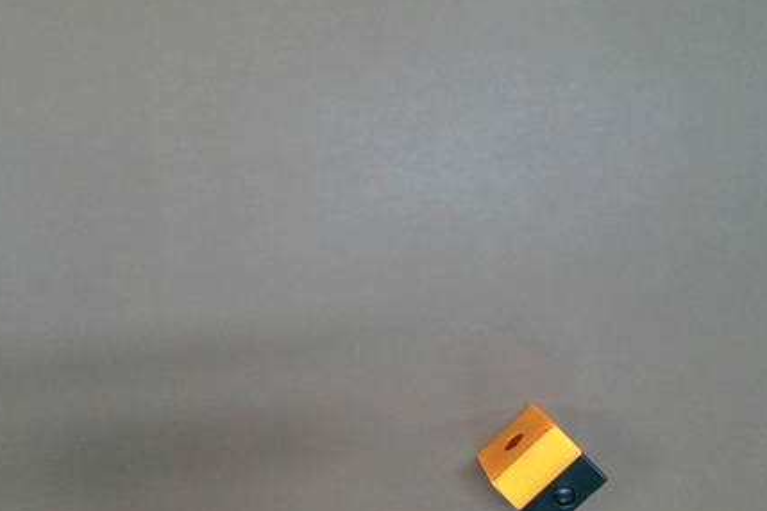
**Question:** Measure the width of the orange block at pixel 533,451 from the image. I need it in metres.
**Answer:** 0.070

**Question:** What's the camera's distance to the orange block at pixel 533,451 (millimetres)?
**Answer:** 566

